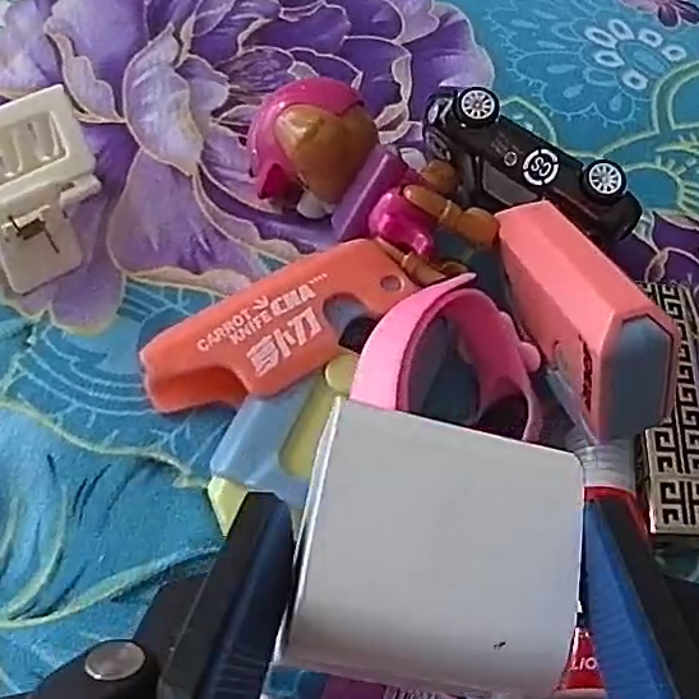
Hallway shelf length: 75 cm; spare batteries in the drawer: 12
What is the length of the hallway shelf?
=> The hallway shelf is 75 cm long.
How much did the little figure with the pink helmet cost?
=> Can't tell from the photo.
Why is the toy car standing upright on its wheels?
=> It isn't; its wheels and underside are showing.
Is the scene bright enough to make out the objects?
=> Yes, it's lit well enough to see the objects clearly, though the picture is a little soft.
What size is the orange carrot knife @ (273, 338) along its longest edge? In mm, please.
=> That's around 74 mm.
